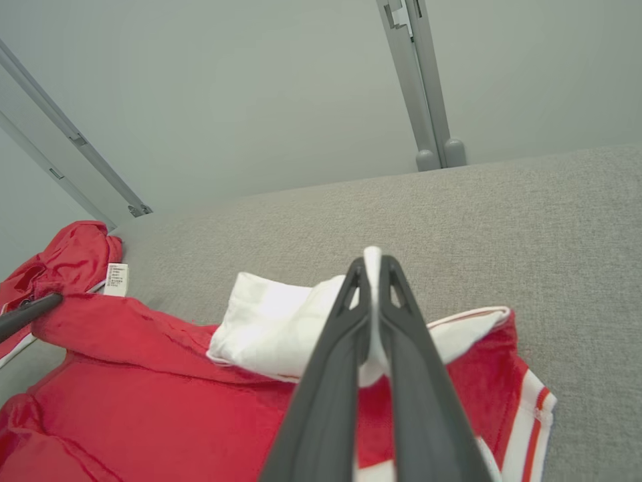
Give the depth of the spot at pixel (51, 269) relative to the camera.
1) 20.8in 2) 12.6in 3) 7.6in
1)
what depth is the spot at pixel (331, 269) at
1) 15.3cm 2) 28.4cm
2)
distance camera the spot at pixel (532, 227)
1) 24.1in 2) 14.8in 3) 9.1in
3)
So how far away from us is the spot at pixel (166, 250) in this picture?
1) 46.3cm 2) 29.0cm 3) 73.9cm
1)
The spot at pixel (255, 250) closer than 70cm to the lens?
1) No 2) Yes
2)
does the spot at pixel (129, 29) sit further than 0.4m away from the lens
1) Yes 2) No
1)
